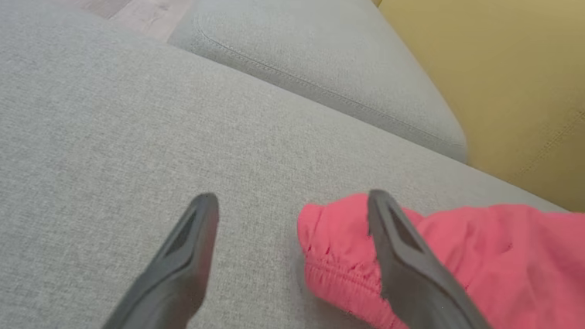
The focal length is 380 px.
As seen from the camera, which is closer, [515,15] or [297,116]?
[297,116]

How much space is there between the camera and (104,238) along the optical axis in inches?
7.33

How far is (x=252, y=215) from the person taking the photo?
9.38 inches

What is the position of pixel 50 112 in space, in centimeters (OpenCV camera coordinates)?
(-15.3, -3.3, 23.6)

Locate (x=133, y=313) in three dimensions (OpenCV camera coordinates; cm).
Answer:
(-2.9, 2.7, 6.7)

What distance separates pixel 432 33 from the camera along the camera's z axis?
41.89 inches

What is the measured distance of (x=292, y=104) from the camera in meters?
0.406

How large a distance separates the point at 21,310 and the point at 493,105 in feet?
2.634

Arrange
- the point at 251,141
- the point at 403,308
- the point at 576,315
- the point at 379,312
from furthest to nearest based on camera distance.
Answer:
1. the point at 251,141
2. the point at 576,315
3. the point at 379,312
4. the point at 403,308

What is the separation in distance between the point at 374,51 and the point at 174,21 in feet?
3.015

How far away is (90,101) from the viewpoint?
26.0 centimetres

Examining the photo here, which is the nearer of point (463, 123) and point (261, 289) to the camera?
point (261, 289)

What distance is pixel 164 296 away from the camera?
0.237 feet

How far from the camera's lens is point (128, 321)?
0.214 feet

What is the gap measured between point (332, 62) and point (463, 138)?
287mm

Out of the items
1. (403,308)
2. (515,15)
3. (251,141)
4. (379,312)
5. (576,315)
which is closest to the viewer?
(403,308)

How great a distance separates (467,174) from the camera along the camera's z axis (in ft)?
1.506

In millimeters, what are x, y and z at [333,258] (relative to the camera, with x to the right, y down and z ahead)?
(21, 49, 196)

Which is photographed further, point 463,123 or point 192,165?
point 463,123

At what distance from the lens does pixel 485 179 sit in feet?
1.572

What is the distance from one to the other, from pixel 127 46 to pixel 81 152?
0.561 ft

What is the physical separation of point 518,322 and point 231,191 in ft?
0.583

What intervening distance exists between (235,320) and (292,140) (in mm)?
177
